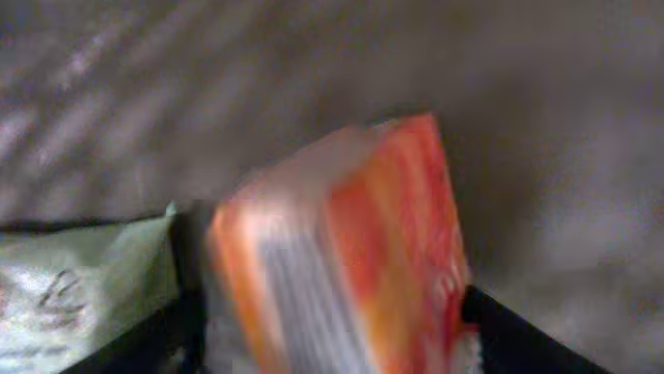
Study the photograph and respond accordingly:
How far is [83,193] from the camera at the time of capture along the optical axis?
92 millimetres

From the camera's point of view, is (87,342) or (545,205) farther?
(545,205)

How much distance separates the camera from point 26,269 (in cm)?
7.0

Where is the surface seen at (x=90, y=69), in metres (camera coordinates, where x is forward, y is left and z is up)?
(0.087, 0.063, 0.031)

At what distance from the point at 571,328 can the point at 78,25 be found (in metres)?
0.157

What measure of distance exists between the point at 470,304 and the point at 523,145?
44mm

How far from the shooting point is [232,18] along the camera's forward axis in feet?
0.275

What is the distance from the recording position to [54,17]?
0.275 ft

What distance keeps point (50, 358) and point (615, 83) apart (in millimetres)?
146

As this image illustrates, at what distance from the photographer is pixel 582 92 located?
85 millimetres

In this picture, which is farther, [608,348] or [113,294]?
[608,348]

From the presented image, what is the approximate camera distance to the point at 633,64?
0.084m

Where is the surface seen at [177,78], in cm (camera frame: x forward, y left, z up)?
(8.7, 4.0, 2.8)

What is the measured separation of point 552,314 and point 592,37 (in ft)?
0.244

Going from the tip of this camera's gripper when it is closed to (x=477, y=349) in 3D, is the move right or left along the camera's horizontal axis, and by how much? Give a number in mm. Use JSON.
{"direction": "right", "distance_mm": 37}

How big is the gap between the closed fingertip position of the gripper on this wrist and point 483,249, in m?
0.046

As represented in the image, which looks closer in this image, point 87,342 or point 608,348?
point 87,342

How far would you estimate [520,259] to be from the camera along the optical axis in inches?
3.66

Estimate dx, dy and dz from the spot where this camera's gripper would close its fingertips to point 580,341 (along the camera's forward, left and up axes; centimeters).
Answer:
(0.1, -7.3, -1.1)

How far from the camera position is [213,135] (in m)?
0.089

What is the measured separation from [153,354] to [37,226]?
2.22 inches

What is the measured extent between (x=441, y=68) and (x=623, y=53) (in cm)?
4.5

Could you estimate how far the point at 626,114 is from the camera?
0.086 metres

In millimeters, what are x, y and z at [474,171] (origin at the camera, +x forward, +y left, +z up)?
(89, -37, 4)
